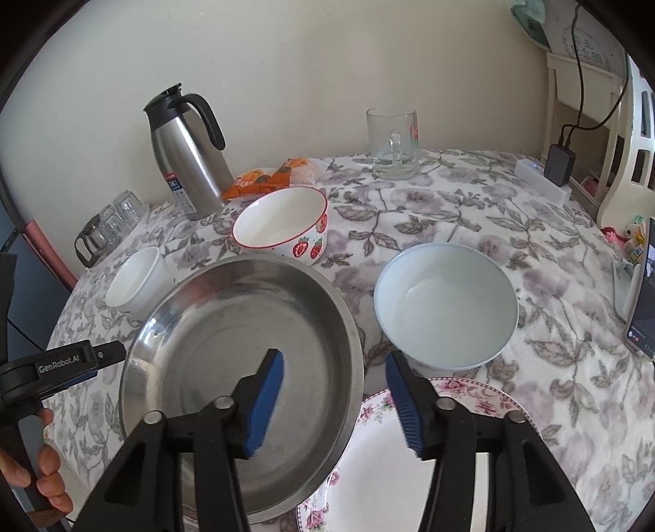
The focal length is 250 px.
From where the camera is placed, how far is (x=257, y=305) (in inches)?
9.21

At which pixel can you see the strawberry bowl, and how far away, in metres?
[282,225], 0.334 metres

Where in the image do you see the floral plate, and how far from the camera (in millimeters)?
(409, 462), 148 millimeters

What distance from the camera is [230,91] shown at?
0.389 meters

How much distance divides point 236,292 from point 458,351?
0.704 ft

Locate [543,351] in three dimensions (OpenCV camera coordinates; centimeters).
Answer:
(19.7, 5.9, 16.8)

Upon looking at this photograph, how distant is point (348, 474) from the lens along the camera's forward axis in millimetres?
148

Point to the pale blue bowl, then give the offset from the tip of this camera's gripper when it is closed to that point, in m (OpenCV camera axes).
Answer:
(446, 305), offset (0.098, -0.022, 0.073)

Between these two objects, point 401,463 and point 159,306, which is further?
point 159,306

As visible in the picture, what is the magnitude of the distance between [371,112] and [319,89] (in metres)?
0.164

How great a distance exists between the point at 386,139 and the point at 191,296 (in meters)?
0.342

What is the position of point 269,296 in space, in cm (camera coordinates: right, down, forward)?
(-5.9, 0.8, 23.3)

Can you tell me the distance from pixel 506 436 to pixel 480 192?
37.8 centimetres

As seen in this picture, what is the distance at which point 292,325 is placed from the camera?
0.698 ft

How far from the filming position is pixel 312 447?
14.6cm

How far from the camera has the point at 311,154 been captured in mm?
515

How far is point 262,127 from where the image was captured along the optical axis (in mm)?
464

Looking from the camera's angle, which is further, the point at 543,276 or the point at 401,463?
the point at 543,276

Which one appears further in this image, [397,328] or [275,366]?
[397,328]

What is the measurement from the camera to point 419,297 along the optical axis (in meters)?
0.210
